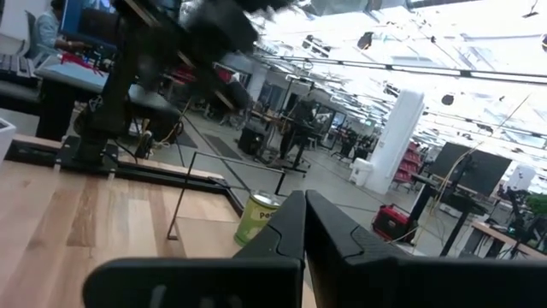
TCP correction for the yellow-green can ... Left 37 millimeters, down 203 millimeters
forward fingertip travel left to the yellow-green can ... 343 millimeters
